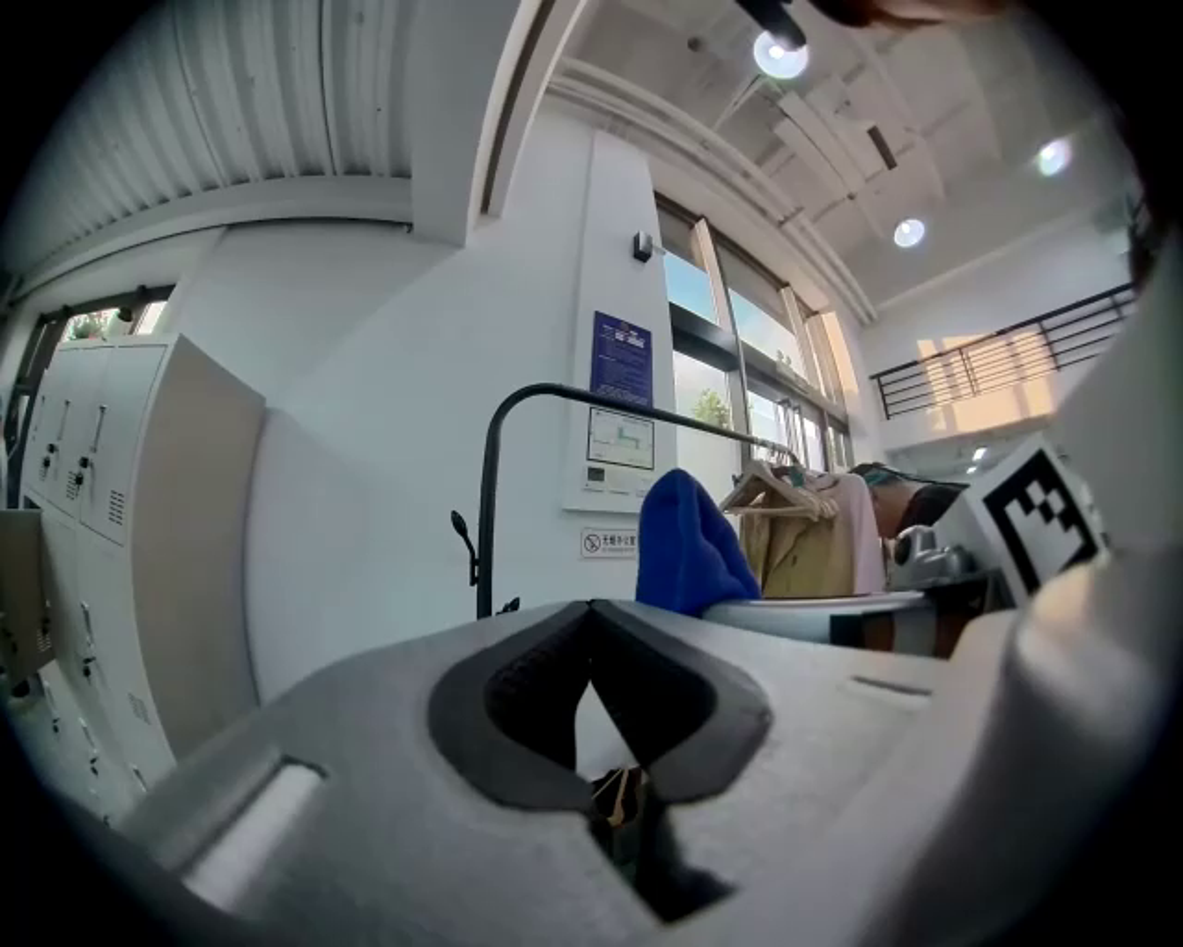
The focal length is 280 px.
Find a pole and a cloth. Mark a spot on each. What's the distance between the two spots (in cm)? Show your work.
Pole: at (490, 500), depth: about 43.5 cm
Cloth: at (688, 546), depth: about 12.5 cm
Difference across the image: about 20.9 cm
Depth difference = 43.5 - 12.5 = 31.0 cm
Straight-line distance = sqrt(difference across the image^2 + depth difference^2) = sqrt(20.9^2 + 31.0^2) = 37.4 cm
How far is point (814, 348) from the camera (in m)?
3.187
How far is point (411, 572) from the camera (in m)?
0.738
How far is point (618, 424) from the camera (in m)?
1.078
